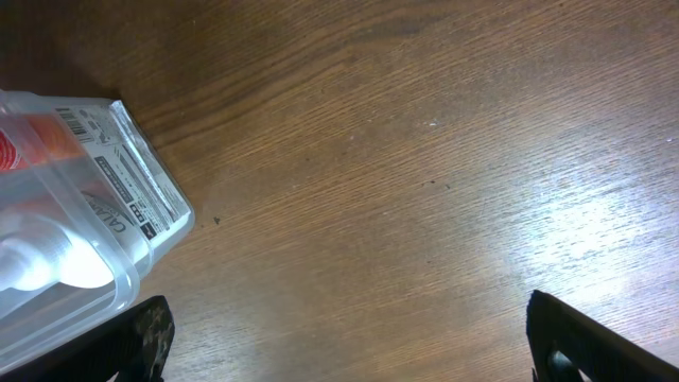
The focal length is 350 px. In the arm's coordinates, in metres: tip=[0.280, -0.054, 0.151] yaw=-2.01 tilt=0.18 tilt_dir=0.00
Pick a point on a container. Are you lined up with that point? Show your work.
Container: pixel (98, 215)
Going straight down, the gripper lands at: (355, 179)
Offset right in the picture ~ -0.128 m
Offset up in the picture ~ 0.000 m
Picture right, in the arm's axes = (cos(yaw), sin(yaw)) = (cos(-2.01), sin(-2.01)) = (-0.425, -0.905)
Picture up, in the arm's axes = (-sin(yaw), cos(yaw)) = (0.905, -0.425)
Move = offset right * picture right + offset up * picture up = -0.128 * (-0.425, -0.905) + 0.000 * (0.905, -0.425) = (0.054, 0.116) m
Target = tip + move = (0.280, -0.054) + (0.054, 0.116) = (0.334, 0.062) m
Length of the move = sqrt(0.054**2 + 0.116**2) = 0.128 m
Lined up (within 0.02 m)? 0.128 >= 0.02, so no
